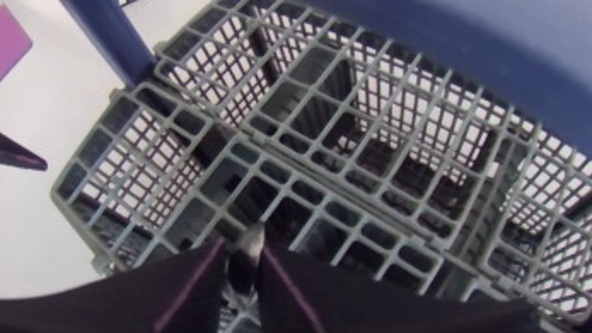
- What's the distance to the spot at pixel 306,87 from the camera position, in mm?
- Approximately 160 millimeters.
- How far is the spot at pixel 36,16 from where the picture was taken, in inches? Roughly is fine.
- Approximately 18 inches.
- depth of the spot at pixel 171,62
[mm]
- Approximately 165 millimeters.
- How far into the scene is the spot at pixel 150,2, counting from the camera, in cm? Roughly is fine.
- Approximately 39 centimeters.
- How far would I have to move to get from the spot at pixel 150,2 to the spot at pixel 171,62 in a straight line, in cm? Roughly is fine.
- Approximately 29 centimeters.
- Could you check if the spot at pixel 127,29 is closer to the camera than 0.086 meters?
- Nope.
